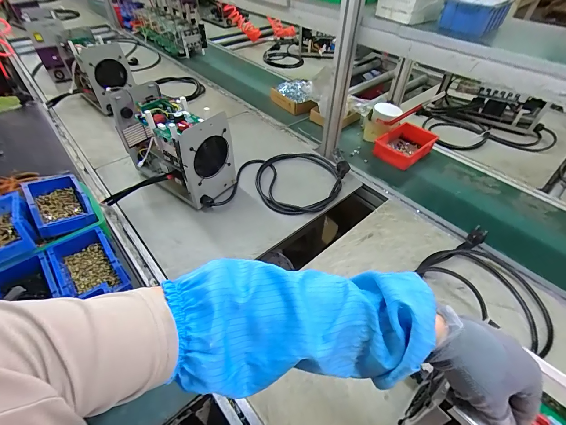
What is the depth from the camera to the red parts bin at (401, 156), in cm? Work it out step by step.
Opposite edges: (383, 134), (424, 156)
Physical span parallel to the image plane ~ 15.8 cm
Apparent span = sqrt((424 - 383)**2 + (156 - 134)**2) = 47 px
Focal length ~ 290 px
Distance = focal length * physical span / apparent span = 290 * 15.8 / 47 = 97.5 cm
